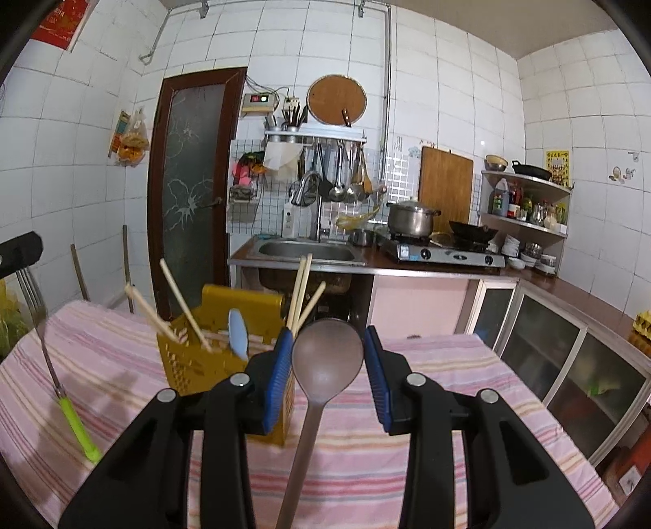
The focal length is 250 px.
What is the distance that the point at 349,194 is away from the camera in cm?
141.6

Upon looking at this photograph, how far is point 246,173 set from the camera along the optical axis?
4.524 feet

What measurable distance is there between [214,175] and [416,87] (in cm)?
149.1

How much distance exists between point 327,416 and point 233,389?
0.278 meters

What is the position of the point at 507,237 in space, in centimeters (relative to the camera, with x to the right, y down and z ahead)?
(136.7, -22.4, 152.5)

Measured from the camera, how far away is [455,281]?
115.8cm

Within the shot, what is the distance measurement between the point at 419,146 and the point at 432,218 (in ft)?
2.021

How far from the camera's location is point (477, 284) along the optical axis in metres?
1.130

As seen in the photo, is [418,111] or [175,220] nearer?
[418,111]

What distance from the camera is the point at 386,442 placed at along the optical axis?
25.6 centimetres

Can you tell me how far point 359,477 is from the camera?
0.679 feet

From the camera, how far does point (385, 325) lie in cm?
116.2

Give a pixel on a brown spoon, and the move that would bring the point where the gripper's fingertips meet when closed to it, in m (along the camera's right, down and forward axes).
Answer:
(326, 362), offset (-0.001, 0.008, -0.017)

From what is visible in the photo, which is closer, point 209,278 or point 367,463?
point 367,463

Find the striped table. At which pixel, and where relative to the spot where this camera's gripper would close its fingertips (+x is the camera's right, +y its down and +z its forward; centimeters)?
(448, 366), offset (22.7, 14.9, 27.5)

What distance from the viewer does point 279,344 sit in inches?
4.23

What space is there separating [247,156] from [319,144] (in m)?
0.421

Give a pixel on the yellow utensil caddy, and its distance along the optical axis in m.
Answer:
(191,362), 0.228 m

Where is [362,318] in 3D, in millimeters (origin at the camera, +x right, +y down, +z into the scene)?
(172, 242, 1161)

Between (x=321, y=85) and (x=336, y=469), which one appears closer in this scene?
(x=336, y=469)
